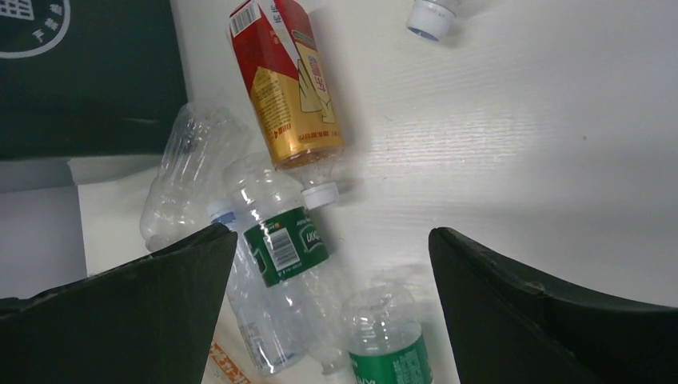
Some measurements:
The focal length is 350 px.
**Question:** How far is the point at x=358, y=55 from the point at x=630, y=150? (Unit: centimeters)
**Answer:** Roughly 21.6 centimeters in a straight line.

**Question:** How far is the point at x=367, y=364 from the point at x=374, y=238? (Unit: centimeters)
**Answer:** Roughly 10.5 centimeters in a straight line.

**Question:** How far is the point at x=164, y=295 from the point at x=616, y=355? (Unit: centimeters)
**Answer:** Roughly 9.6 centimeters in a straight line.

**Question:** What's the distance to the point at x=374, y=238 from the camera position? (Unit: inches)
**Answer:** The depth is 12.5 inches.

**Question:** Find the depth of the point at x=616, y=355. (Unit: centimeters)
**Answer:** Looks like 5.4 centimeters.

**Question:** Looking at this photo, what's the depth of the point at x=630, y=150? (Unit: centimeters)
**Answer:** 22.2 centimeters.

